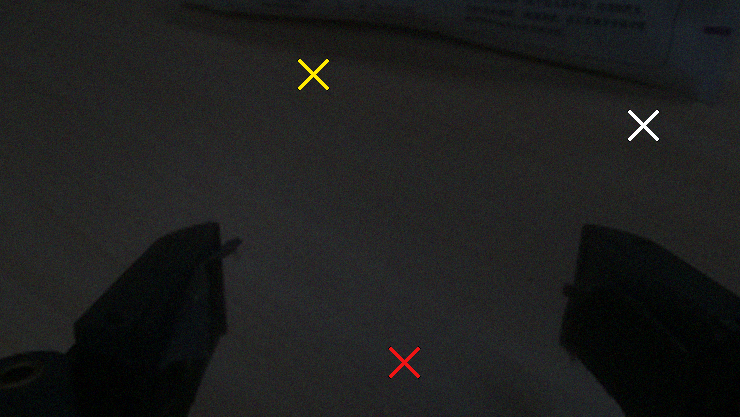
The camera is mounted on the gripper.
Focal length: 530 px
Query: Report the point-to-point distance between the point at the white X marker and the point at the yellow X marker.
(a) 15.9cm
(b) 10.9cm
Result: (b) 10.9cm
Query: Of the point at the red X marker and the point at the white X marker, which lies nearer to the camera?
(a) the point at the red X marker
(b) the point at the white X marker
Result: (a) the point at the red X marker
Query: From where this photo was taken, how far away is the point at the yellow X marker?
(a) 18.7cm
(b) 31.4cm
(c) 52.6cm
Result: (a) 18.7cm
